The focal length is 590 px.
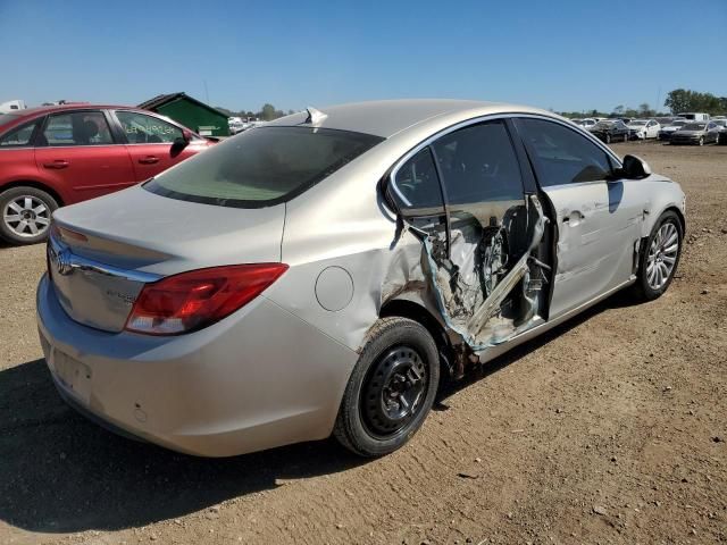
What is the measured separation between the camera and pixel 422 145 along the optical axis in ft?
9.71

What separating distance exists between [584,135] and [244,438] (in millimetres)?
3105

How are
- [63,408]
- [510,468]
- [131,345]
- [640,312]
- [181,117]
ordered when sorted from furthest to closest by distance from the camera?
[181,117]
[640,312]
[63,408]
[510,468]
[131,345]

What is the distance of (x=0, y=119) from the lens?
7.10 metres

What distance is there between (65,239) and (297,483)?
5.05 feet

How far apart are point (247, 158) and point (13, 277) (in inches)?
149

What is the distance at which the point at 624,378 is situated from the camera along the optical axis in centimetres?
365

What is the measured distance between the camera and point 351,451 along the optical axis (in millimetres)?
2760

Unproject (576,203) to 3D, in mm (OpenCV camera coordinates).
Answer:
(1329, -429, 3658)

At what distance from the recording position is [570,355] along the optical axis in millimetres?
3963

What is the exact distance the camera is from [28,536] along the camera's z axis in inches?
94.0

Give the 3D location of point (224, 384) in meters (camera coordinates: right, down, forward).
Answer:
(-0.53, 0.42, 2.22)

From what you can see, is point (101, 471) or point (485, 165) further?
point (485, 165)

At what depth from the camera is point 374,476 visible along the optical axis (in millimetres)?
2768

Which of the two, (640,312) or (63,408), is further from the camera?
(640,312)

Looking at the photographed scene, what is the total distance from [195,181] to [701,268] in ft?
16.2

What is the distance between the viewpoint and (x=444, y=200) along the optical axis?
3.00 metres

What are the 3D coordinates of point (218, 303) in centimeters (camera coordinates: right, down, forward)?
(-54, 12, 219)

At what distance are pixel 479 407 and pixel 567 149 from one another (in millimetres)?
1822

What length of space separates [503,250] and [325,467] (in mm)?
1555

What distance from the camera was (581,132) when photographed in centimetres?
405

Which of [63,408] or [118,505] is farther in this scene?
[63,408]

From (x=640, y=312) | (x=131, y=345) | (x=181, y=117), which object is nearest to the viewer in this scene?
(x=131, y=345)
